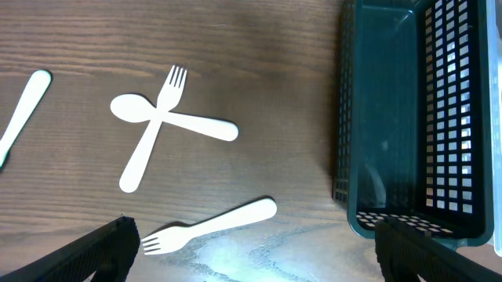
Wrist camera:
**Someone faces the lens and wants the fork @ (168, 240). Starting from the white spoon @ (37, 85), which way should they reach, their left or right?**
left

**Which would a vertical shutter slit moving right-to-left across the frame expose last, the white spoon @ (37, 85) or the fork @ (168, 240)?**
the white spoon

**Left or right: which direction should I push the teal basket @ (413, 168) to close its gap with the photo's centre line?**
left

